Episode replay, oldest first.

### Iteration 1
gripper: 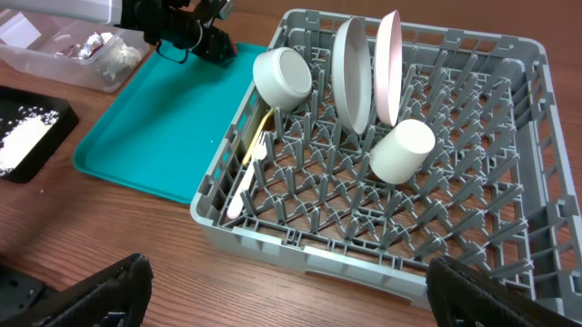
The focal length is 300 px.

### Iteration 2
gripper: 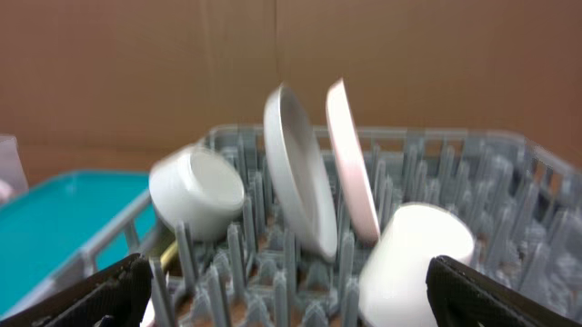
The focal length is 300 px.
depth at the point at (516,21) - 472 mm
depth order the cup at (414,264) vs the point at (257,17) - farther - The point at (257,17)
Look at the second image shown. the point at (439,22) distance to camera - 493 mm
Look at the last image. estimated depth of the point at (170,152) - 687 mm
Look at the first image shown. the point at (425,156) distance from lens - 406 mm
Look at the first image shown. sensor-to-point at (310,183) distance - 505 mm
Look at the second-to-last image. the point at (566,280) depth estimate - 345 mm
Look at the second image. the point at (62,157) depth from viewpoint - 678 mm
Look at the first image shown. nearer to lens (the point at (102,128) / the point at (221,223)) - The point at (221,223)
